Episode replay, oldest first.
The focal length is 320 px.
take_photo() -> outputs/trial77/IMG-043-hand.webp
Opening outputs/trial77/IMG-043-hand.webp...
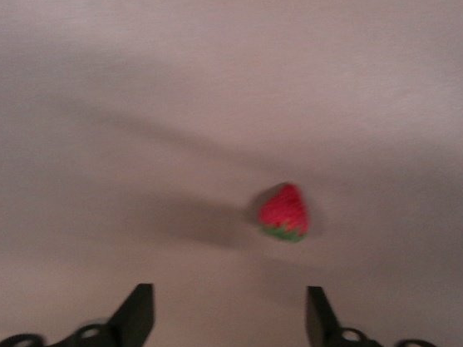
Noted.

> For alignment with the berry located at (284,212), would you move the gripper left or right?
Right.
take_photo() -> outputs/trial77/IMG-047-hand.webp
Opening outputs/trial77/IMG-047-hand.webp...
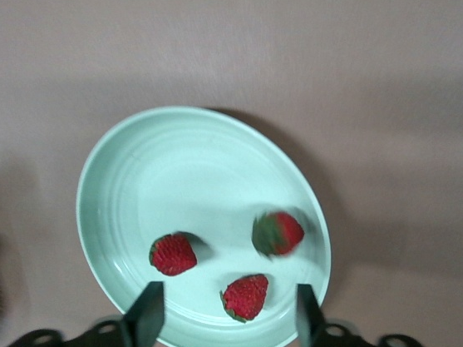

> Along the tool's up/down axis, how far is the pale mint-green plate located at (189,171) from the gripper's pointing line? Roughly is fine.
3 inches up.
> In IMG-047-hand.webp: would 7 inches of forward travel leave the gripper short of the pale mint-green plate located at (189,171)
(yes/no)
No.
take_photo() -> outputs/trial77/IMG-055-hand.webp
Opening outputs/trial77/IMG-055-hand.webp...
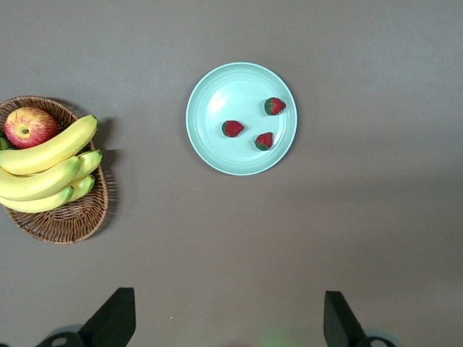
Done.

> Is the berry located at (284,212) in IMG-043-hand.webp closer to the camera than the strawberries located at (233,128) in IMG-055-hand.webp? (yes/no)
Yes.
